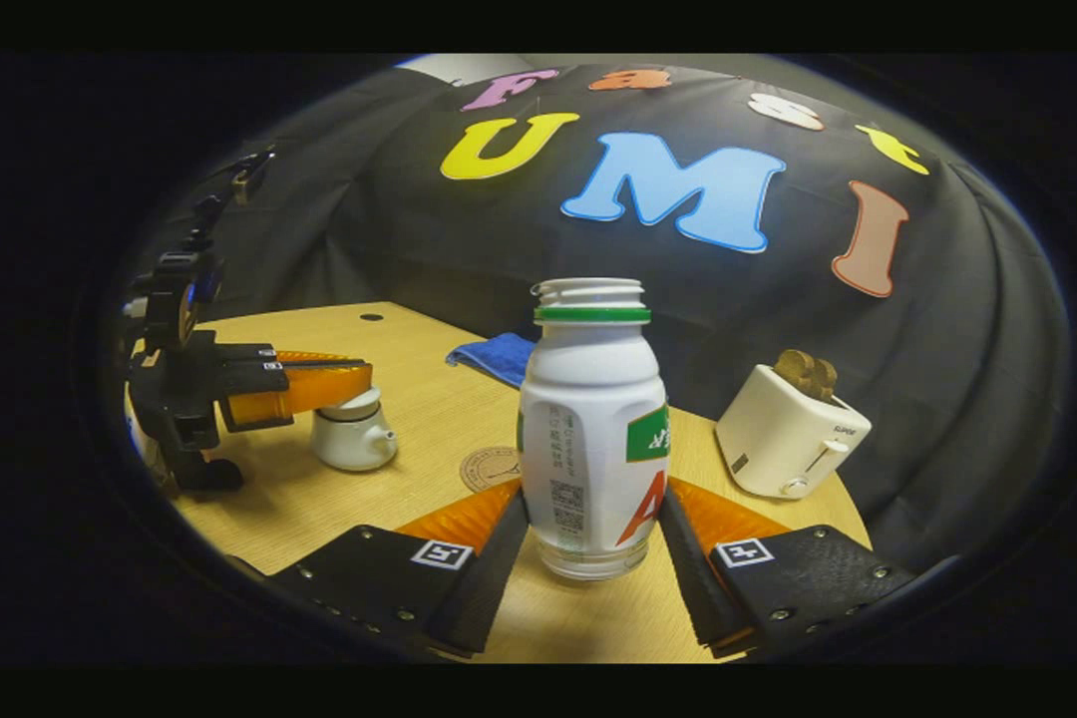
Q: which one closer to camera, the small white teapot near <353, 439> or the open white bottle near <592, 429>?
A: open white bottle
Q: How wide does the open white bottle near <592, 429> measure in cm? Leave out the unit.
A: 5.2
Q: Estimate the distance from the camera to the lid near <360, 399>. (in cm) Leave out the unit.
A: 19.1
